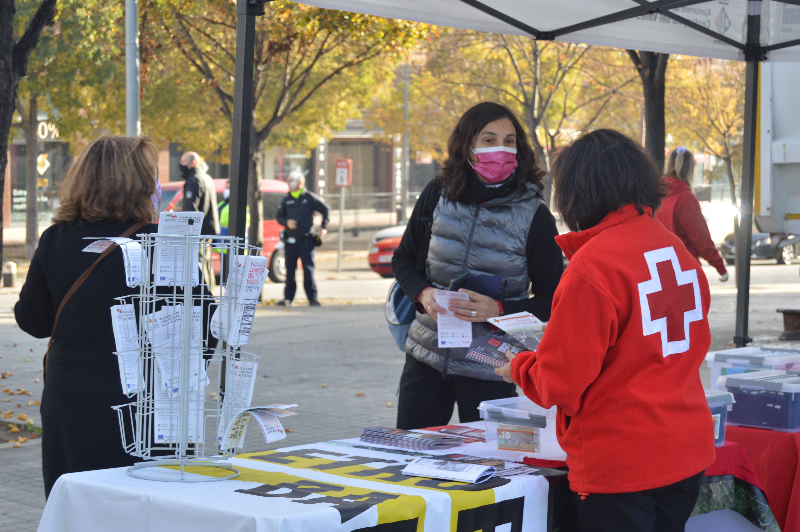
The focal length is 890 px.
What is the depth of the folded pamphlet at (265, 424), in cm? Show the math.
Opposite edges: (220, 449), (296, 404)
True span ≈ 22.9 cm
Span in pixels = sqrt((296 - 220)^2 + (449 - 404)^2) = 88 px
Depth = focal length * true span / span in pixels = 890 * 22.9 / 88 = 231.6 cm
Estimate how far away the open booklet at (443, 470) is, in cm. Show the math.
Opposite edges: (406, 465), (492, 475)
True span ≈ 25.0 cm
Span in pixels = sqrt((492 - 406)^2 + (475 - 465)^2) = 87 px
Depth = focal length * true span / span in pixels = 890 * 25.0 / 87 = 255.7 cm
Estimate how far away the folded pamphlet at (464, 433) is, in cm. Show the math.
Opposite edges: (436, 431), (485, 439)
True span ≈ 18.1 cm
Span in pixels = sqrt((485 - 436)^2 + (439 - 431)^2) = 50 px
Depth = focal length * true span / span in pixels = 890 * 18.1 / 50 = 322.2 cm
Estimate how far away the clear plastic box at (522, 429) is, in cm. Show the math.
Opposite edges: (480, 404), (564, 460)
True span ≈ 33.6 cm
Span in pixels = sqrt((564 - 480)^2 + (460 - 404)^2) = 101 px
Depth = focal length * true span / span in pixels = 890 * 33.6 / 101 = 296.1 cm
